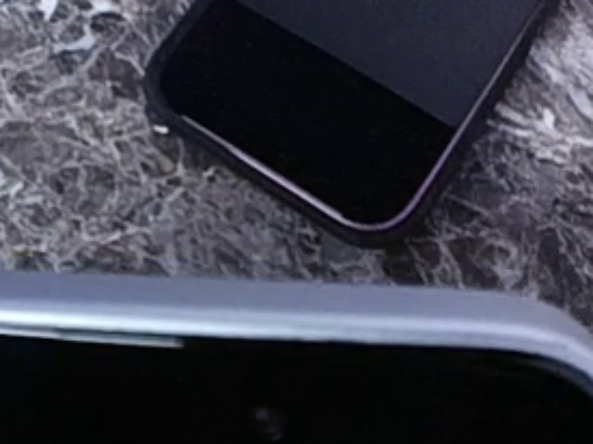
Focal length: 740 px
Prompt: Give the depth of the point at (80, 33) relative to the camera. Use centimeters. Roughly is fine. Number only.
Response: 19

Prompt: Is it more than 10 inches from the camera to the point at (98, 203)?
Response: No

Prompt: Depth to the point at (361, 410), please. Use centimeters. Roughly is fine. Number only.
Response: 6

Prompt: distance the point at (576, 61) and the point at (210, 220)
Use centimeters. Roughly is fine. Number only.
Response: 10

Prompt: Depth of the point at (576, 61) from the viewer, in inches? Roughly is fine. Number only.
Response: 7

